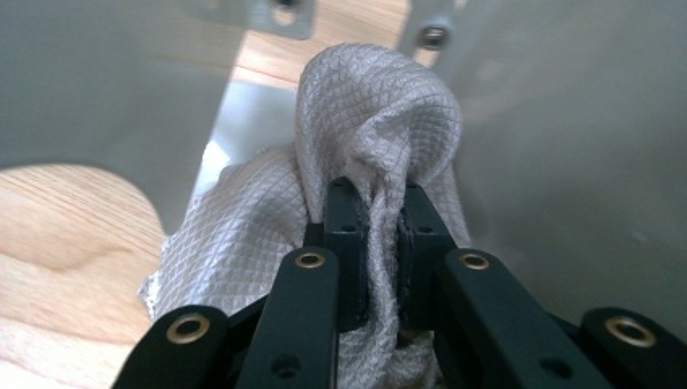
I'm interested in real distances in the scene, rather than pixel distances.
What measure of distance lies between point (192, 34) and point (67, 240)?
0.296 feet

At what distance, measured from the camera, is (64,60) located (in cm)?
12.9

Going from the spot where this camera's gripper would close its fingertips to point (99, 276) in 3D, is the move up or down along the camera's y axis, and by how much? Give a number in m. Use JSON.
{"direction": "down", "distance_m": 0.017}

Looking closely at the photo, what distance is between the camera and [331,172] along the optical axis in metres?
0.10

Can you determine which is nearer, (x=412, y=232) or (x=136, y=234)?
(x=412, y=232)

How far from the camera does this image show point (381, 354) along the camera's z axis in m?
0.08

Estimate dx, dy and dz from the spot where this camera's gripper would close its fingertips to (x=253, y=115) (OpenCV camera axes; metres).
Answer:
(-0.042, -0.036, 0.019)

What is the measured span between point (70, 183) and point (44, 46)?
0.197ft

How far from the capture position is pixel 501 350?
5.0 centimetres

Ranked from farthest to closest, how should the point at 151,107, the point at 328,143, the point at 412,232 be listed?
the point at 151,107, the point at 328,143, the point at 412,232

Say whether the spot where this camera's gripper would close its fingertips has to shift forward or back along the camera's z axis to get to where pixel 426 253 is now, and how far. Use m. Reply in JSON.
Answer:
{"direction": "back", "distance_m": 0.035}

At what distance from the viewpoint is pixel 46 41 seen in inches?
5.14

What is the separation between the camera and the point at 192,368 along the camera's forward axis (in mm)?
49

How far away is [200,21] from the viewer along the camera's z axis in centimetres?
14.6

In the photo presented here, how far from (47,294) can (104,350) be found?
0.02m

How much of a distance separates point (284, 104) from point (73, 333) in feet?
0.32

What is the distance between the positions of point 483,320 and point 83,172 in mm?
124

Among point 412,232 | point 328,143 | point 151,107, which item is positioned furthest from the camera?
point 151,107

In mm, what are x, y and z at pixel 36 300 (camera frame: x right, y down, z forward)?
(-85, 29, 97)

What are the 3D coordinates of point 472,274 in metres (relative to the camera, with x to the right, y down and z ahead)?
(0.025, 0.015, 0.067)

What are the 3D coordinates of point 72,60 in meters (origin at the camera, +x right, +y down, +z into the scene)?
(-0.100, -0.049, 0.129)

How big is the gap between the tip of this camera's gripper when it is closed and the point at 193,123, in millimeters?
71

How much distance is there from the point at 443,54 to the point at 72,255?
163 mm

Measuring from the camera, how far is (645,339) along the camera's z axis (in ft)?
0.18

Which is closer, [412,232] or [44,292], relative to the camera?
[412,232]

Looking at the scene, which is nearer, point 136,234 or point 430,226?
point 430,226

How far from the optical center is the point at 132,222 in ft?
0.36
